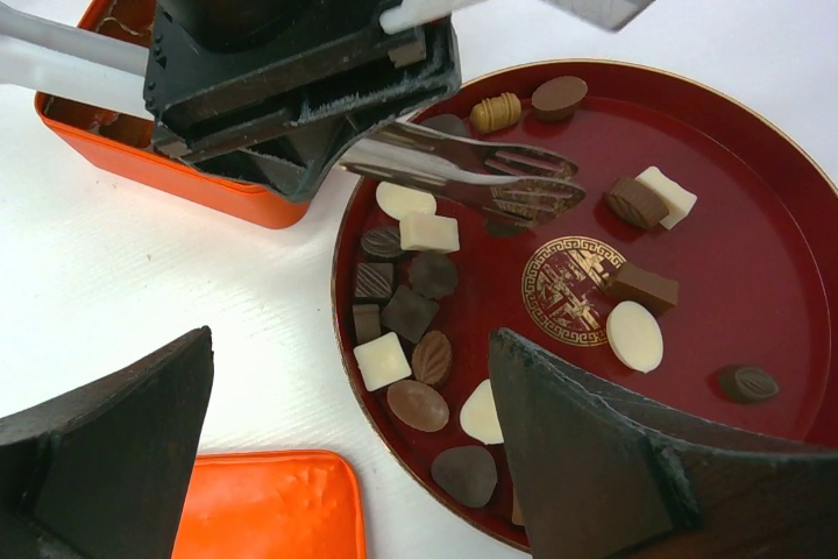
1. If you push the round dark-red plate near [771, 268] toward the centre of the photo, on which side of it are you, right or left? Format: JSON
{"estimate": "right"}
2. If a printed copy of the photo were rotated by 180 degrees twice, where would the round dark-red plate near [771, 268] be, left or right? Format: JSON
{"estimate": "right"}
